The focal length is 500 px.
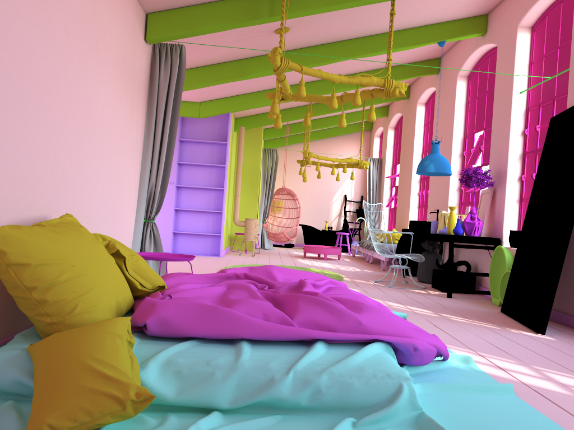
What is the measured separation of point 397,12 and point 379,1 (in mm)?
1318

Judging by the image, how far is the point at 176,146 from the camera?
1002cm

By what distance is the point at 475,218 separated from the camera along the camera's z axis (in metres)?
6.59

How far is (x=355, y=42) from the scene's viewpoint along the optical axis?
7.32 meters

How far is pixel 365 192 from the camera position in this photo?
51.4ft

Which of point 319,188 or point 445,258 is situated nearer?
point 445,258

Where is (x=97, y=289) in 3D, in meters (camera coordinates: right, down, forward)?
(-0.95, 0.34, 2.50)

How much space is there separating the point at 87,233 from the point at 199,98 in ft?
21.6

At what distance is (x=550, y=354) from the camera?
3.73 meters

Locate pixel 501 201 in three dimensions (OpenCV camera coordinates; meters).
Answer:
(2.84, -0.25, 6.56)

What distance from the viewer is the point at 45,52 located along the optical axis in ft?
9.98

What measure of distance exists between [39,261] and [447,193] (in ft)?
24.3

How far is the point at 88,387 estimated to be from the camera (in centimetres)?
185

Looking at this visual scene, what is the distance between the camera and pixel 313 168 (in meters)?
15.6

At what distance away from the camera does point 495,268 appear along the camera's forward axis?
6.24 metres

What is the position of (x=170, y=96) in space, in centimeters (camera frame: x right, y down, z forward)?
(-129, -138, 550)

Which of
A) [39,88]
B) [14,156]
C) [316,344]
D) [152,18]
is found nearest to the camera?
[316,344]

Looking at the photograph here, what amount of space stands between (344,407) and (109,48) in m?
3.47

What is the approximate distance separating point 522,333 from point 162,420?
3543mm

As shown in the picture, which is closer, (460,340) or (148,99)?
(460,340)

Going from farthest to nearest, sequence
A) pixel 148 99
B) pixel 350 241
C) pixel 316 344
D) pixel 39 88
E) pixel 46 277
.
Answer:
pixel 350 241, pixel 148 99, pixel 39 88, pixel 316 344, pixel 46 277

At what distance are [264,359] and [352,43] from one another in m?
6.04
